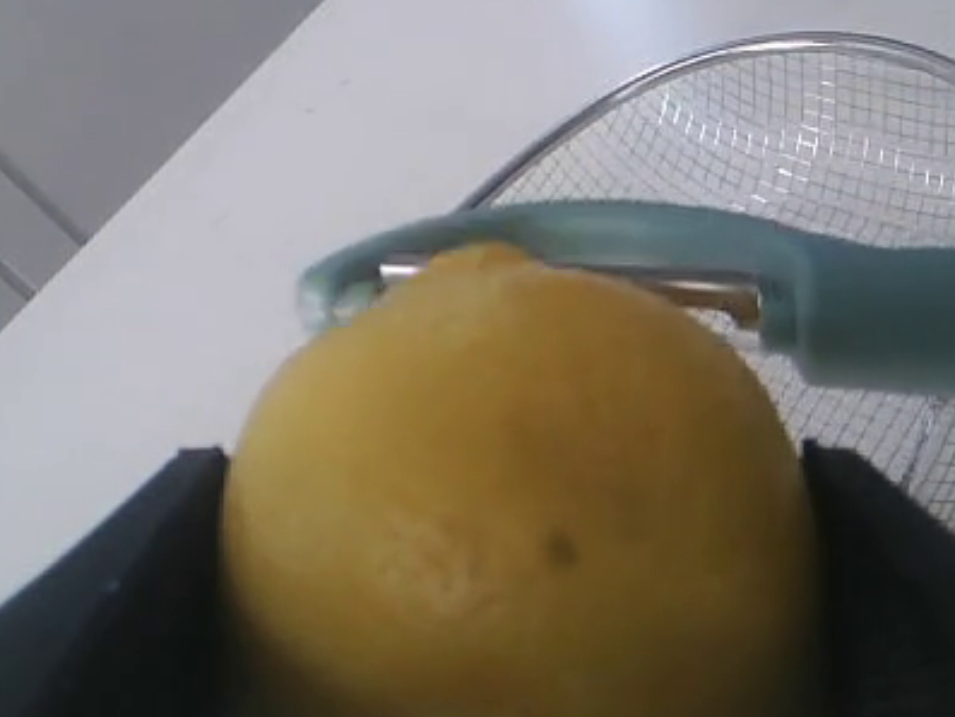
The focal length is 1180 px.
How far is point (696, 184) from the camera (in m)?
0.438
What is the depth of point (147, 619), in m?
0.089
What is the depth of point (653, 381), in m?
0.099
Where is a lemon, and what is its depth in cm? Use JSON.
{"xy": [518, 535], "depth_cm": 8.9}
